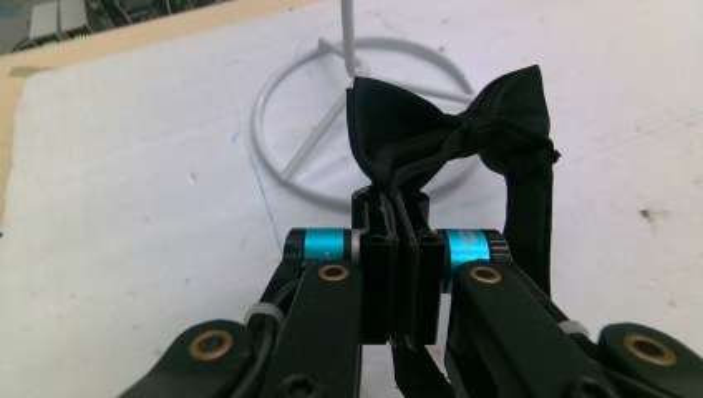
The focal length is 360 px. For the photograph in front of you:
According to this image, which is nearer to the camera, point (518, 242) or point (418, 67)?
point (518, 242)

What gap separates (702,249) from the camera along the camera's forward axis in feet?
0.542

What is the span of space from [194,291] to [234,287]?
0.018 meters

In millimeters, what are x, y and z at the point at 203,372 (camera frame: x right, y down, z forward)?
(-21, 24, 50)

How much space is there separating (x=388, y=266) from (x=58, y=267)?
0.174m

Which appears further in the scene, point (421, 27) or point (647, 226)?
point (421, 27)

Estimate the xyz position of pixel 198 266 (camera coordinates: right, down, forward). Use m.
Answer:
(-0.072, 0.032, 0.169)

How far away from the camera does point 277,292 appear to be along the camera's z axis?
0.247ft

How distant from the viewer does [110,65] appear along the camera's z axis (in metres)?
0.253

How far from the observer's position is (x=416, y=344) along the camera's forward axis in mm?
84

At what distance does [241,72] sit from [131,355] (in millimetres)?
180

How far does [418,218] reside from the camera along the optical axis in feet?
0.308

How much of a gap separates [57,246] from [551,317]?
215mm

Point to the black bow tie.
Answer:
[446,138]

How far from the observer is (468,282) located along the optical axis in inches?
2.76

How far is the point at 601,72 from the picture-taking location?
23.2cm

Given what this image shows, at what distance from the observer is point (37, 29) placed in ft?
3.916

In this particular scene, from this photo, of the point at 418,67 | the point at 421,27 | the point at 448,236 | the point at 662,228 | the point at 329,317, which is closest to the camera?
the point at 329,317
